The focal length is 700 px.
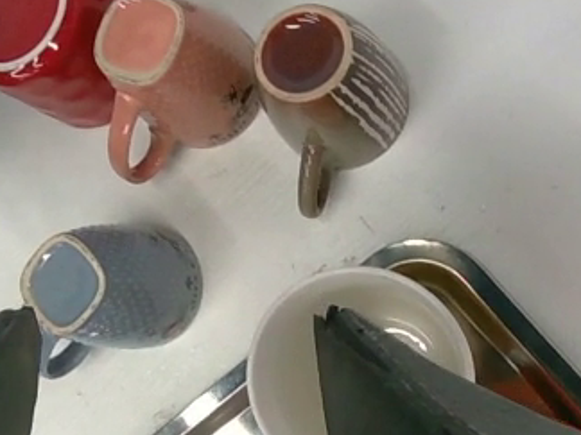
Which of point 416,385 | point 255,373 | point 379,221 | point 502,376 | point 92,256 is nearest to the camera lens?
point 416,385

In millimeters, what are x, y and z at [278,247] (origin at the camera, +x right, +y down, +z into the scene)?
(-7, 16, 376)

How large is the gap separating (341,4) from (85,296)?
0.206 m

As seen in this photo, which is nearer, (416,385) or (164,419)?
(416,385)

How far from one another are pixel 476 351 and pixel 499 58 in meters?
0.142

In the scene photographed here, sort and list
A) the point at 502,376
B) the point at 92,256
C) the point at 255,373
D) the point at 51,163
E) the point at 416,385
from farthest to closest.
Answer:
the point at 51,163
the point at 502,376
the point at 92,256
the point at 255,373
the point at 416,385

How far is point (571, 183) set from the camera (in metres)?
0.344

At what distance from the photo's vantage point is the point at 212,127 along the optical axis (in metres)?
0.367

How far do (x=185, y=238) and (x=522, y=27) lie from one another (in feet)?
0.657

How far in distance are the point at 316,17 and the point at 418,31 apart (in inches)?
3.71

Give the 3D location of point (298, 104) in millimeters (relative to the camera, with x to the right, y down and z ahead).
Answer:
(2, -46, 294)

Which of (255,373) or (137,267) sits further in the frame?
(137,267)

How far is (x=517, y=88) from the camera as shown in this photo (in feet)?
1.167

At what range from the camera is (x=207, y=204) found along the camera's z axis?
1.277ft

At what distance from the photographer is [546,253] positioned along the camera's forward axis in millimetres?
343

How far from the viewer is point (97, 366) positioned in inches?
15.54

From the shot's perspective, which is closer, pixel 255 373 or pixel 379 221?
pixel 255 373

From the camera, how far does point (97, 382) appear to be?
1.290ft

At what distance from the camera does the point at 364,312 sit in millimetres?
282

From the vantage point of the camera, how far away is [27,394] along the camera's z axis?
5.30 inches

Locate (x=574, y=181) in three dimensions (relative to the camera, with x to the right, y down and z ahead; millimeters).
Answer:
(129, -16, 344)

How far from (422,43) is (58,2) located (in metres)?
0.183

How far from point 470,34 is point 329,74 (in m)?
0.109
